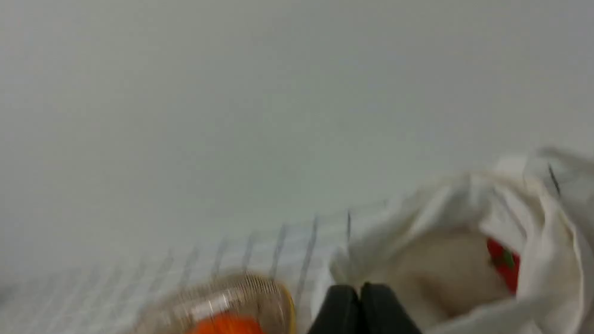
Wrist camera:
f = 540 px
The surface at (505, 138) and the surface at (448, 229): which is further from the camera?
The surface at (505, 138)
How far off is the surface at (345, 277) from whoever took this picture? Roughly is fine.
0.47 metres
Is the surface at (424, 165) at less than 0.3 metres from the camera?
Nope
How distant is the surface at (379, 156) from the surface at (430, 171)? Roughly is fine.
0.06 metres
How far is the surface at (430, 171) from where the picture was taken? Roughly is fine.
0.60 metres
